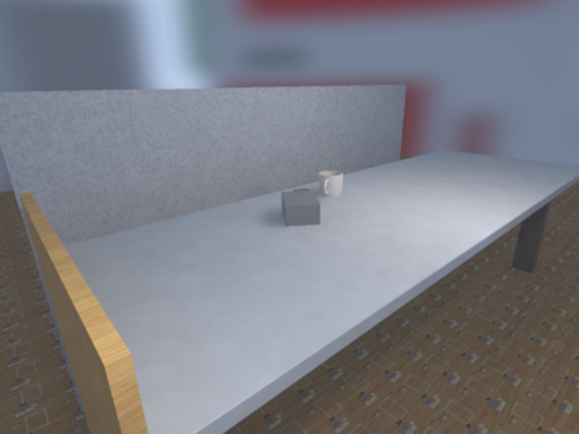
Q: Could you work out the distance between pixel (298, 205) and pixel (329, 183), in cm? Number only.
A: 27.0
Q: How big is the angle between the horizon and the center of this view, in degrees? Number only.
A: 20
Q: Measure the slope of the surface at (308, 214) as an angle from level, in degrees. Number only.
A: 90
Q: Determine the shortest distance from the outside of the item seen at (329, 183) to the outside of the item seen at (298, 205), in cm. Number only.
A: 9.0
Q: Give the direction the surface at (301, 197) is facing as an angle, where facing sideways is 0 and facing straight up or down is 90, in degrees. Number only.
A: 90
